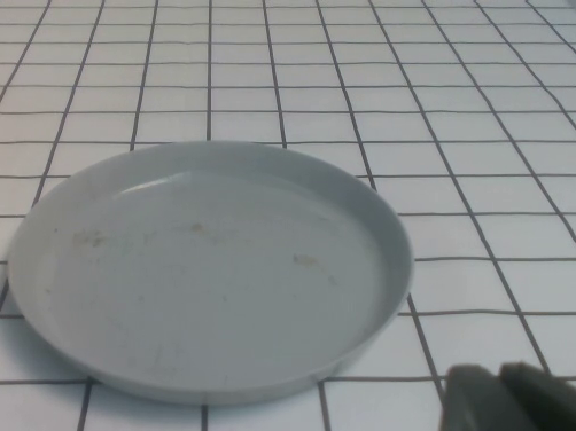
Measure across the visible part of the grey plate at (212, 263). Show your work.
True size ~ 19.0 cm
Edge pixels: (8, 273), (412, 273)
Size in the image = 412 - 8 = 404 px
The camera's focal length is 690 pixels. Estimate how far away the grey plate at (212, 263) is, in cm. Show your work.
Depth = focal length * true size / size in the image = 690 * 19.0 / 404 = 32.5 cm
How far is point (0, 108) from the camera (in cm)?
48.9
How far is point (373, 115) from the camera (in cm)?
48.8
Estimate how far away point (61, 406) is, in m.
0.290
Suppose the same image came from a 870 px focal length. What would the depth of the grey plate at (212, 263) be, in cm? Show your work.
Depth = focal length * true size / size in the image = 870 * 19.0 / 404 = 40.9 cm
